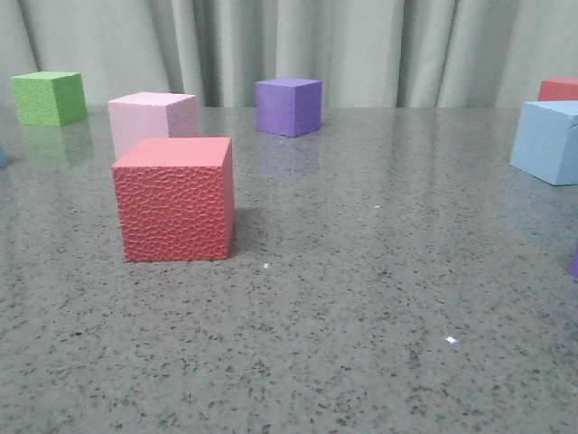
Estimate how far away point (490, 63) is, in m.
0.704
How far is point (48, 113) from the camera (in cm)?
56.7
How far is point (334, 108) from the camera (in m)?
0.737
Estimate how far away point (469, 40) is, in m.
0.662
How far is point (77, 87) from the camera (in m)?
0.594
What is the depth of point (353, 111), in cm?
71.0
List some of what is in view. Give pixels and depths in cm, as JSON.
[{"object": "red foam cube", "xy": [550, 89], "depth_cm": 54.5}, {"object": "dark purple foam cube", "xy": [292, 108], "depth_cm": 51.8}, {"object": "green foam cube", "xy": [41, 99], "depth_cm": 56.1}, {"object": "red textured foam cube", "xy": [176, 195], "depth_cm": 24.9}, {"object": "pink foam cube", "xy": [146, 115], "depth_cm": 40.9}, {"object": "grey curtain backdrop", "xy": [363, 53], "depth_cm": 67.6}]
